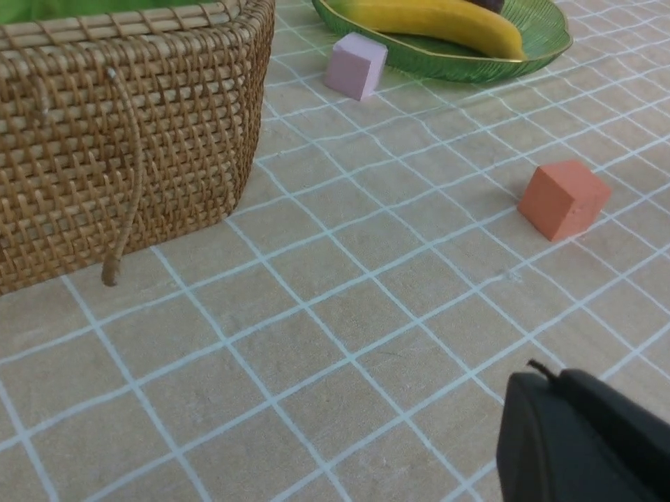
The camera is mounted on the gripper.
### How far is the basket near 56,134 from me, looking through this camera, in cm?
The depth is 26.5 centimeters.

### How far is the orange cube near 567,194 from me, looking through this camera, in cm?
The depth is 40.2 centimeters.

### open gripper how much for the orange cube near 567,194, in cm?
The orange cube near 567,194: about 5.2 centimeters.

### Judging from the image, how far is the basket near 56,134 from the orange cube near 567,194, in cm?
Estimated: 30.4 centimeters.

